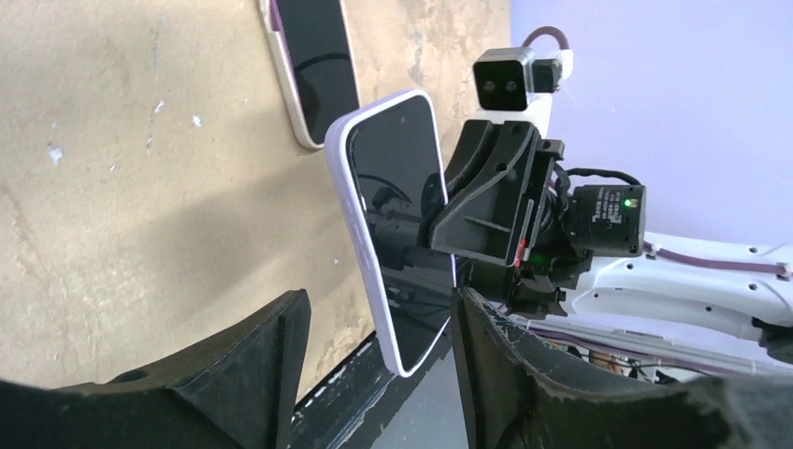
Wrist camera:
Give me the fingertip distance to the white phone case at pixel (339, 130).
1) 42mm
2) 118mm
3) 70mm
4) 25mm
3
